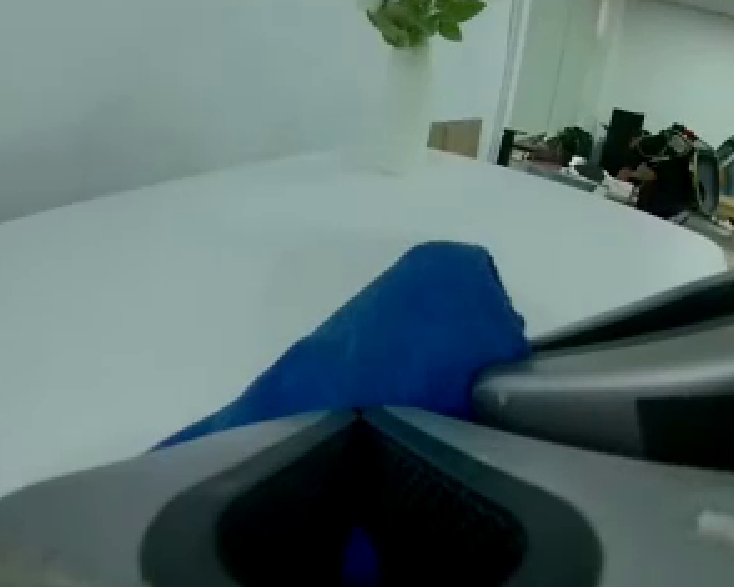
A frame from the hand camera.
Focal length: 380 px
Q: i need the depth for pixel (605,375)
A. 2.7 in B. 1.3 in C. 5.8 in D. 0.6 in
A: A
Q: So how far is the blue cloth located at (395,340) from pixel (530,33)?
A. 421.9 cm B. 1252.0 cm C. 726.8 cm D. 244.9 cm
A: D
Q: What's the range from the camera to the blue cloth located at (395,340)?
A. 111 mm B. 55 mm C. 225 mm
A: A
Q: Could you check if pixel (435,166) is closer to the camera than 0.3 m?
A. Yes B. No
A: B
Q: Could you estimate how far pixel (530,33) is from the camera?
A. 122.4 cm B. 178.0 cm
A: B
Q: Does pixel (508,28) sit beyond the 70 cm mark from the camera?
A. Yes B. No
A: A
